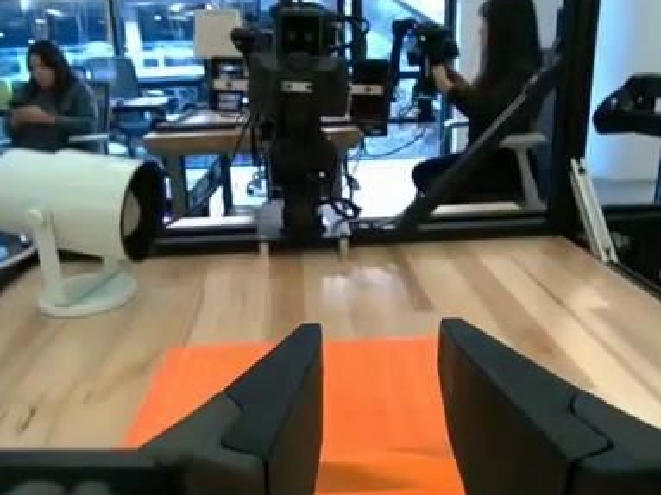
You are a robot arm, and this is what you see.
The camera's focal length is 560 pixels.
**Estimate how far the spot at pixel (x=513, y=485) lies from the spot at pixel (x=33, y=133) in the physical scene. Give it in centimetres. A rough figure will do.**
distance from the spot at pixel (x=33, y=133) to the spot at pixel (x=513, y=485) is roughly 318 centimetres

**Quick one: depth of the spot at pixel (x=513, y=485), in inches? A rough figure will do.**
The distance between the lens and the spot at pixel (x=513, y=485) is 3 inches.

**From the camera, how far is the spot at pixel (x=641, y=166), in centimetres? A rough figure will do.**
The depth of the spot at pixel (x=641, y=166) is 368 centimetres.

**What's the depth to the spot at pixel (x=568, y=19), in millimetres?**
Measured from the camera, the spot at pixel (x=568, y=19) is 707 millimetres away.

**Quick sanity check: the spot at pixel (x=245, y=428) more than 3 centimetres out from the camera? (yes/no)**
yes

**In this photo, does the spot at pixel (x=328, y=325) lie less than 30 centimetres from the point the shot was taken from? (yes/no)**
no

